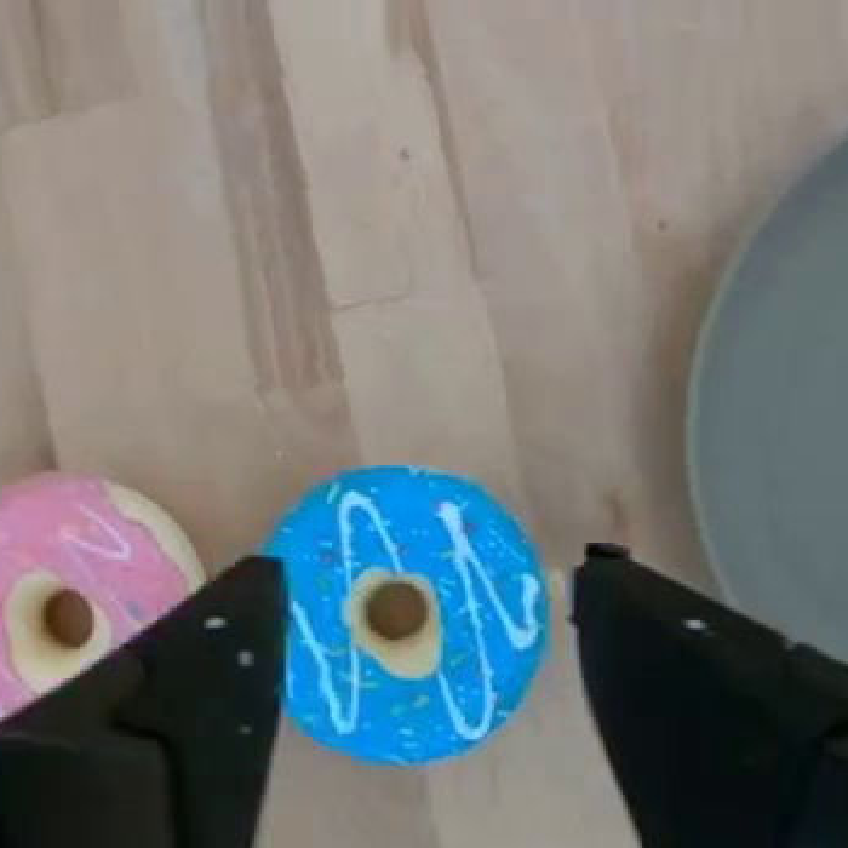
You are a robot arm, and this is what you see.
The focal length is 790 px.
Q1. Given that the blue donut at column 408, row 616 won't move, must the pink donut at column 56, row 614 go left or right to reach it?
A1. right

Q2. So if the arm pushes the gripper 0.2 metres forward, do the fingertips end up past the pink donut at column 56, row 614 or not?
A2. Yes.

Q3. Which vertical direction in the image should the gripper move in to line up with the blue donut at column 408, row 616?
A3. down

